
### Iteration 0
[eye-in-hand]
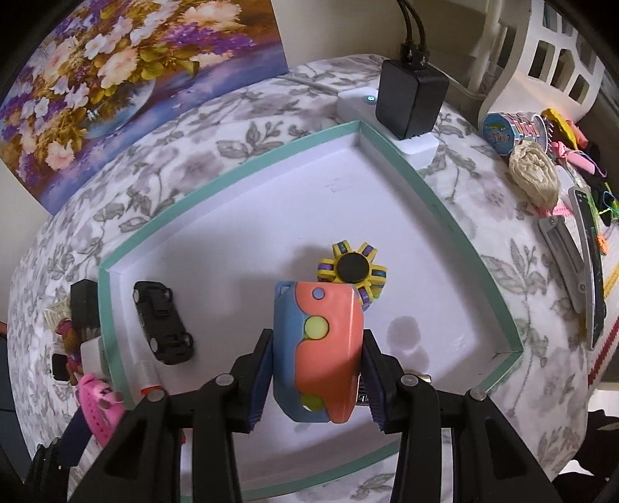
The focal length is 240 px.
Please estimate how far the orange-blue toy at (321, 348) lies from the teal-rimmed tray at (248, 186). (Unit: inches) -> Approximately 6.2 in
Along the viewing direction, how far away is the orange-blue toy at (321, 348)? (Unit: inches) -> Approximately 3.8 in
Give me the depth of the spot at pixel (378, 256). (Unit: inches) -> Approximately 6.6 in
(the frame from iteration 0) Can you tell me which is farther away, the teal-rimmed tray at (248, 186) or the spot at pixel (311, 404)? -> The teal-rimmed tray at (248, 186)

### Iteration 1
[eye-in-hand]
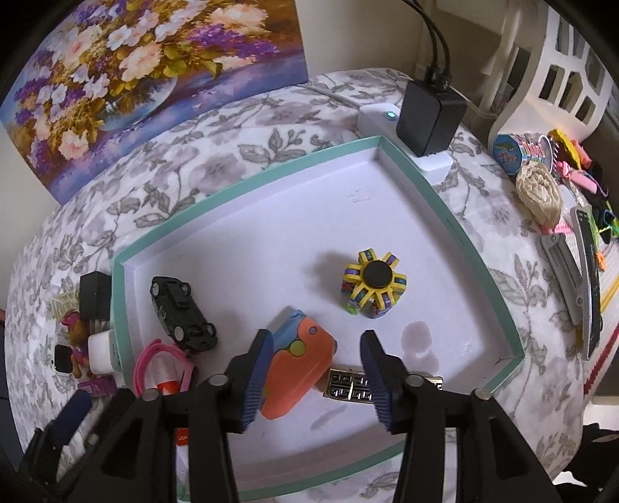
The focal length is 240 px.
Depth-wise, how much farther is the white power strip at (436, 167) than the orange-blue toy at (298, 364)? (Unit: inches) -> Approximately 1.7 in
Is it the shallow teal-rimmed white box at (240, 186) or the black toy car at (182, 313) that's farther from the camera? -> The shallow teal-rimmed white box
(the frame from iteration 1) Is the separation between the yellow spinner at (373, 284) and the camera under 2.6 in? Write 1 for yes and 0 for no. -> 0

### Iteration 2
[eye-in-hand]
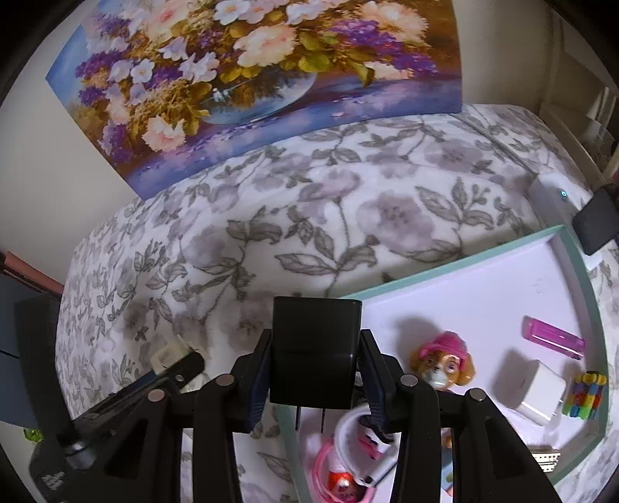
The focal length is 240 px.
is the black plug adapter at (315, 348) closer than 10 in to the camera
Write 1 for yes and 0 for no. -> 1
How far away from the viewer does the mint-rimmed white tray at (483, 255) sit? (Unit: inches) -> Approximately 5.9 in
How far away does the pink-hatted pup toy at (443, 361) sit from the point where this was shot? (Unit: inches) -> Approximately 4.9 in
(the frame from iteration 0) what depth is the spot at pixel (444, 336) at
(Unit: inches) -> Approximately 5.7 in

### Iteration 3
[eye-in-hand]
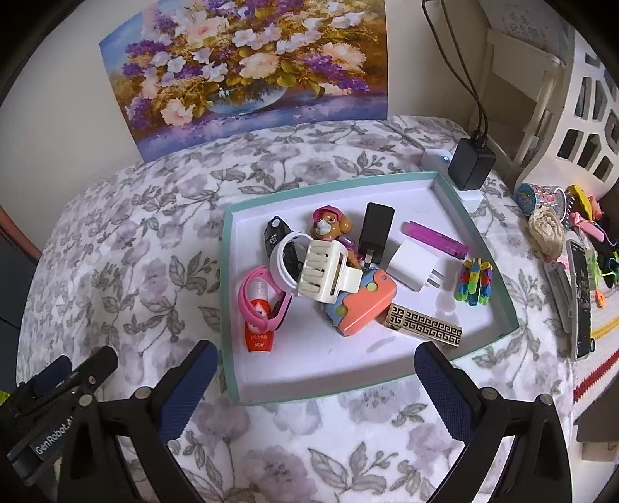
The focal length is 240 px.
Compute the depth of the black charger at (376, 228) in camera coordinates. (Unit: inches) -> Approximately 8.9 in
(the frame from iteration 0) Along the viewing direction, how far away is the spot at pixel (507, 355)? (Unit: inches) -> Approximately 4.8 in
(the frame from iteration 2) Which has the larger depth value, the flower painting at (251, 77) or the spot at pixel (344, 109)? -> The spot at pixel (344, 109)
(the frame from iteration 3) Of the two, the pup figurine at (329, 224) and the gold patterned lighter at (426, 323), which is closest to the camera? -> The gold patterned lighter
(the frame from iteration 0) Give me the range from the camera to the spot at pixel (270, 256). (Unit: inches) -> Approximately 7.0 in
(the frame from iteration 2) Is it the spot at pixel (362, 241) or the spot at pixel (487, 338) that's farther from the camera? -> The spot at pixel (362, 241)
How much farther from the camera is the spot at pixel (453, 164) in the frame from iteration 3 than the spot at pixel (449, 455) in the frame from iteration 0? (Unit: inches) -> 5.5 in
